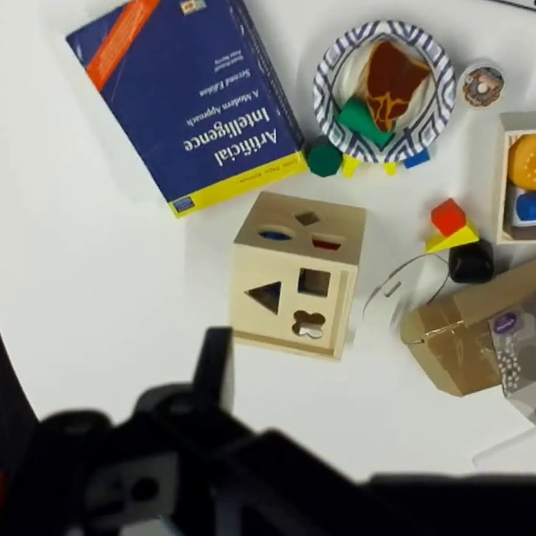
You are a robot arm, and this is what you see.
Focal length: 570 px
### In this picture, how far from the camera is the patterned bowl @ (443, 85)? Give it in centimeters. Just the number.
59.8

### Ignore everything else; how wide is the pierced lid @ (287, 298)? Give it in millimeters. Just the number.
143

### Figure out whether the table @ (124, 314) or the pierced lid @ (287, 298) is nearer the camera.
pierced lid

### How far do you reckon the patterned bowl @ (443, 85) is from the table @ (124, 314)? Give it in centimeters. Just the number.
57.0

